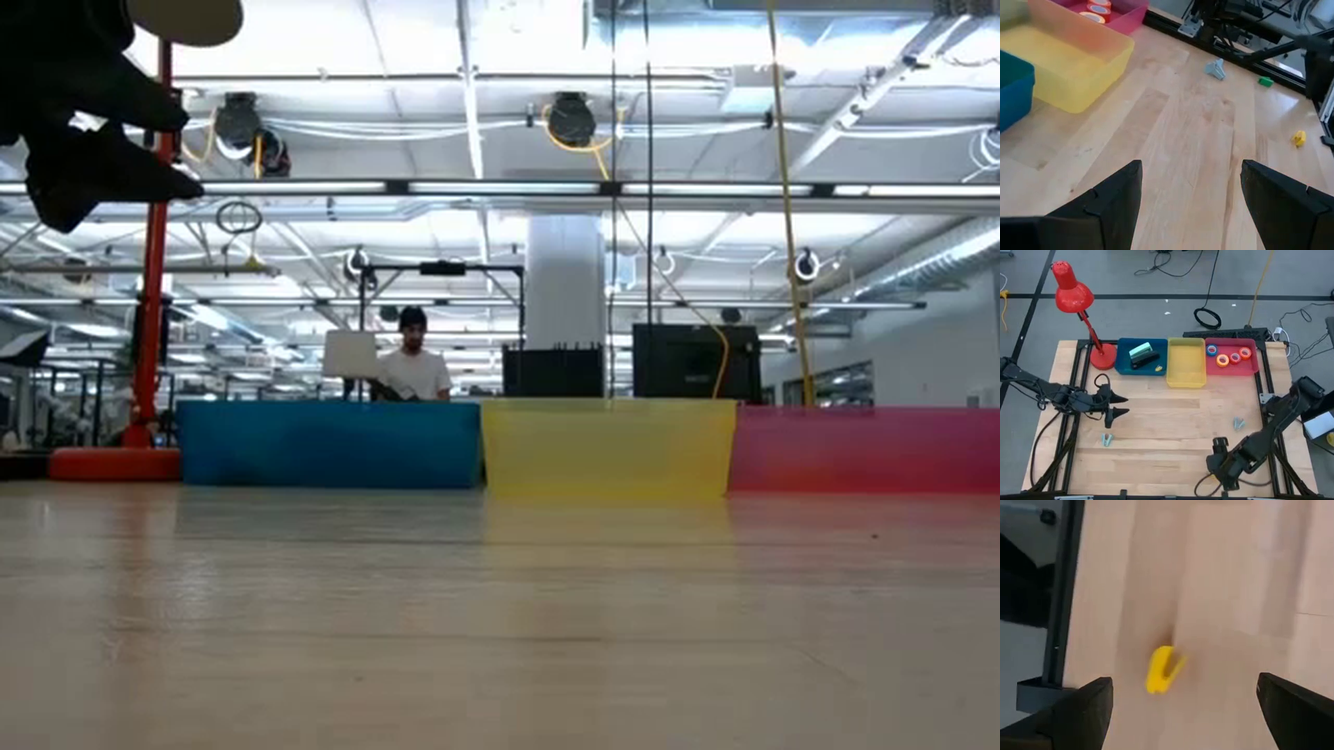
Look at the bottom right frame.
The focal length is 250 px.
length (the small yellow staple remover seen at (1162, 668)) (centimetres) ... 3.8
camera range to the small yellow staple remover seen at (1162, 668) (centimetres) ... 19.1
